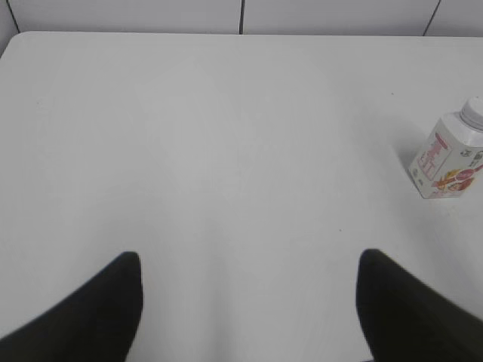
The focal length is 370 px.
[request] Looking at a transparency of this image from the side where it reads correctly, is the cap located at (472, 112) to the left or right?
[reply] Right
[request] On a centred gripper, which side is a bumper pad against the cap located at (472, 112) least needed, right or left?
[reply] Left
